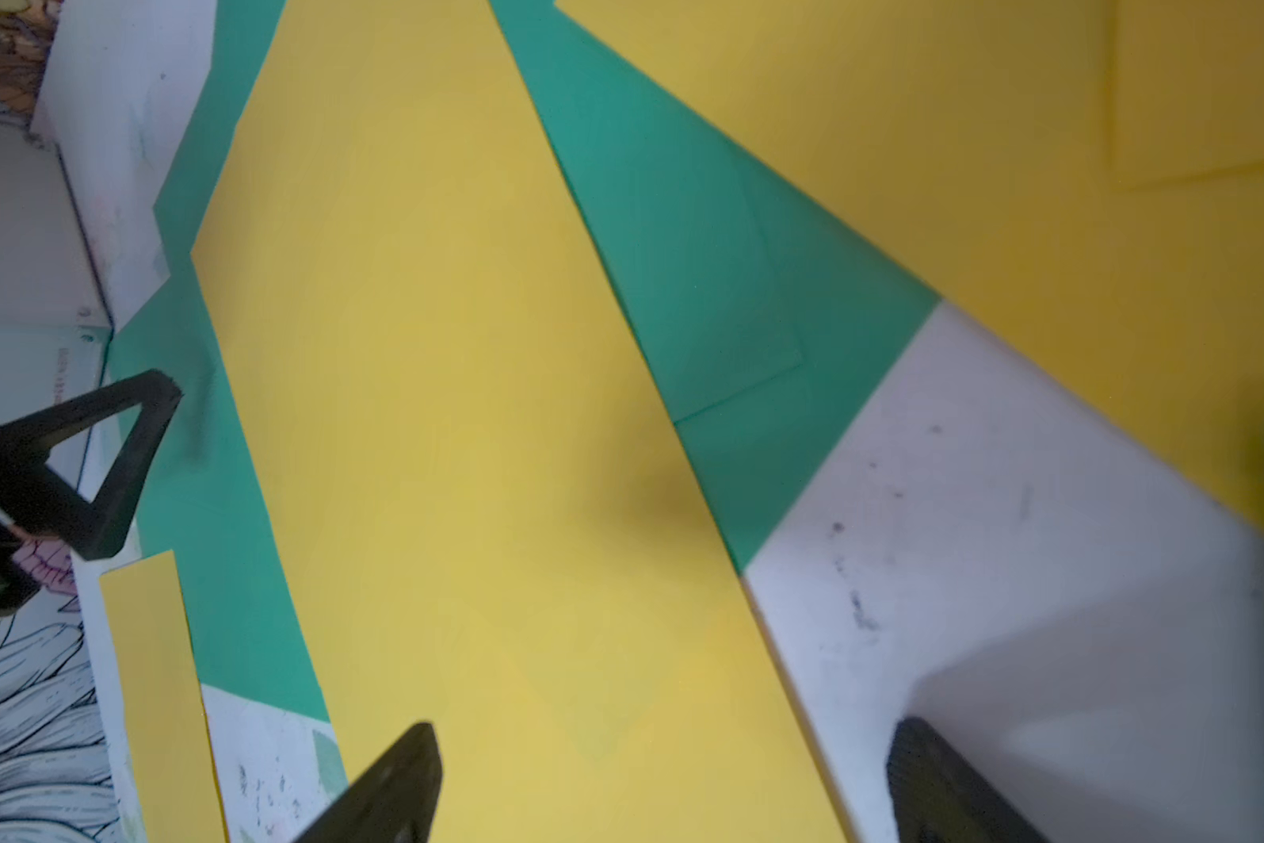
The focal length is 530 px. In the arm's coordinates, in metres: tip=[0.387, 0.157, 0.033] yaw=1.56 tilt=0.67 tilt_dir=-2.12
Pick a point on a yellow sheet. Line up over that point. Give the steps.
Yellow sheet: pixel (477, 435)
Spot straight below the gripper: (737, 672)
Offset right in the image ≈ -0.084 m
Offset up in the image ≈ 0.041 m
Image right, in the arm's axes = (cos(yaw), sin(yaw)) = (cos(1.56), sin(1.56)) = (0.011, 1.000)
Image up, in the arm's axes = (-sin(yaw), cos(yaw)) = (-1.000, 0.011)
Move = offset right × image right + offset up × image up = -0.084 × (0.011, 1.000) + 0.041 × (-1.000, 0.011) = (-0.042, -0.084) m
Target = tip + move = (0.387, 0.157) + (-0.042, -0.084) = (0.345, 0.073) m
Length of the move = √((-0.042)² + (-0.084)²) = 0.094 m
Already lined up (within 0.02 m)? 0.094 ≥ 0.02, so no
